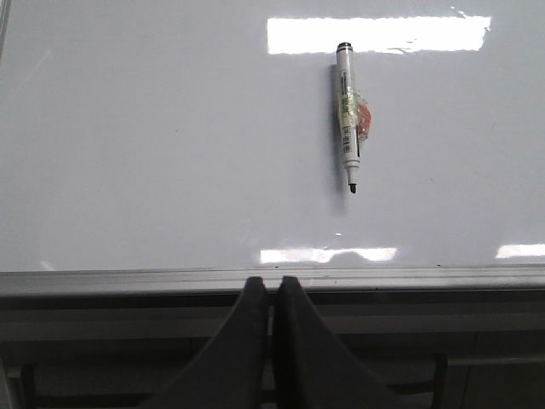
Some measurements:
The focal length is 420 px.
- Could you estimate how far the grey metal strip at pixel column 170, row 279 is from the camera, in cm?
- 33.3 cm
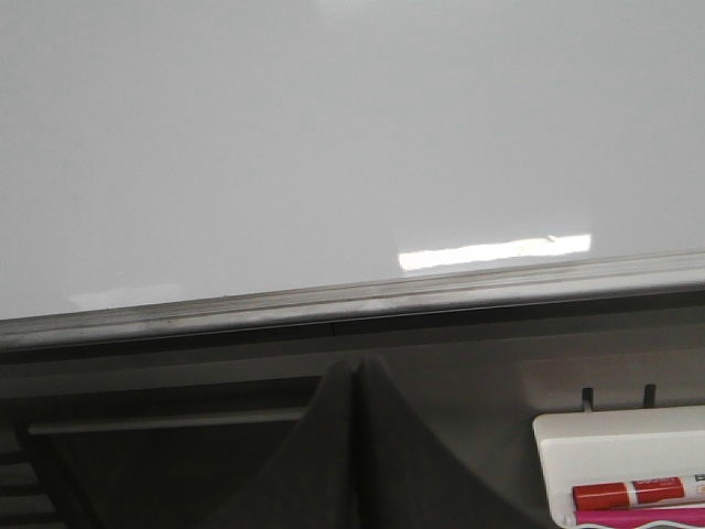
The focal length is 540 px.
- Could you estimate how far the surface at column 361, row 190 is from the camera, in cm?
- 31.8 cm
